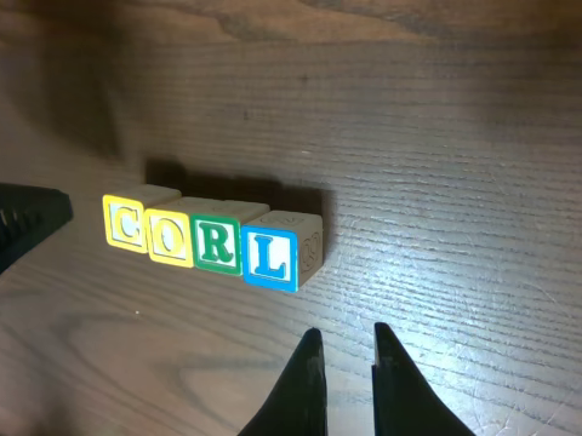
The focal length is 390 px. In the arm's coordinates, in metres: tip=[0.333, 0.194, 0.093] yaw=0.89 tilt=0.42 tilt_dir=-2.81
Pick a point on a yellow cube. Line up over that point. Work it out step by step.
Yellow cube: at (126, 204)
Spot straight below the gripper: (414, 246)
Gap right in the picture: about -0.149 m
Gap up in the picture: about 0.016 m
Picture right, in the arm's axes = (cos(yaw), sin(yaw)) = (cos(0.89), sin(0.89)) = (0.629, 0.777)
Picture up, in the arm's axes = (-sin(yaw), cos(yaw)) = (-0.777, 0.629)
Move = gap right * picture right + gap up * picture up = -0.149 * (0.629, 0.777) + 0.016 * (-0.777, 0.629) = (-0.106, -0.106) m
New position = tip + move = (0.333, 0.194) + (-0.106, -0.106) = (0.227, 0.088) m
Distance to move = sqrt((-0.106)^2 + (-0.106)^2) = 0.150 m
Lined up before moving (within 0.02 m)? 0.150 >= 0.02, so no
